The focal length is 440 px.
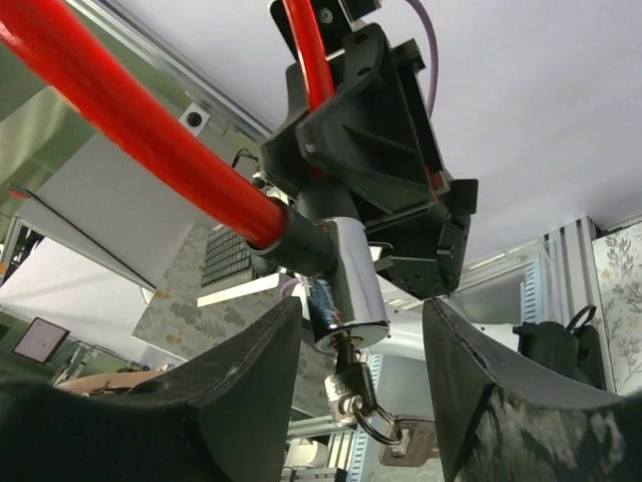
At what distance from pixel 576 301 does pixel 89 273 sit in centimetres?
292.6

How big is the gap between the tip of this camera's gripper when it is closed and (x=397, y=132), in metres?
0.10

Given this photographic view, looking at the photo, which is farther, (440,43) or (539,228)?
(539,228)

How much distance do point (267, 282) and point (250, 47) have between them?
0.35 metres

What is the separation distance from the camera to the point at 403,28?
21.44 inches

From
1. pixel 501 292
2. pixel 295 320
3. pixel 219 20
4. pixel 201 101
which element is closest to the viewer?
pixel 295 320

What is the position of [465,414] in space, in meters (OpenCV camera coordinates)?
(0.027, 0.032, 0.078)

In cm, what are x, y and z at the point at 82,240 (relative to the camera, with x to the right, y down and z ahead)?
(-101.1, -0.1, 195.3)

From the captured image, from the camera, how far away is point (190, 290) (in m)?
2.04

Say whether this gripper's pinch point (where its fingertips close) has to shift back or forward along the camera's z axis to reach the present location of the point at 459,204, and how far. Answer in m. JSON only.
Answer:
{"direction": "forward", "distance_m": 0.168}

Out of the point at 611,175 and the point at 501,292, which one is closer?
the point at 611,175

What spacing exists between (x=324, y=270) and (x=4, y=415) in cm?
10.8

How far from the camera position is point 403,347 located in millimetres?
531

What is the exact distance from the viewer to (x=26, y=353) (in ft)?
8.93

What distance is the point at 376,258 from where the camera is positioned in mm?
352

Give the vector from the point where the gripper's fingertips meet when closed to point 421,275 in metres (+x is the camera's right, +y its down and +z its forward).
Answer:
(0.067, 0.008, 0.195)

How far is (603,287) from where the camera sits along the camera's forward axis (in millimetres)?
594

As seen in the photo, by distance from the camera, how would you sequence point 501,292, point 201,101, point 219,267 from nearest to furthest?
1. point 201,101
2. point 501,292
3. point 219,267

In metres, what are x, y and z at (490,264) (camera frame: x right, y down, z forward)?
(0.329, 0.046, 0.815)

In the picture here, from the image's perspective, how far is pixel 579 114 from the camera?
1.840 ft

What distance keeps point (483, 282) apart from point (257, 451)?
0.79 meters

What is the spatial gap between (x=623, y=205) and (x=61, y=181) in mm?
2099

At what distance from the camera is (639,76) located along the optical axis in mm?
501

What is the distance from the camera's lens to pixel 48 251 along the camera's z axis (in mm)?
2819

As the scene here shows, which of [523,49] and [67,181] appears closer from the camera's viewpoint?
[523,49]

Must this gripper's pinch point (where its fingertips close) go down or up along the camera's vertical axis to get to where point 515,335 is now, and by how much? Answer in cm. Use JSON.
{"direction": "down", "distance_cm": 9.1}

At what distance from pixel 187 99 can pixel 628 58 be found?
62.5 cm
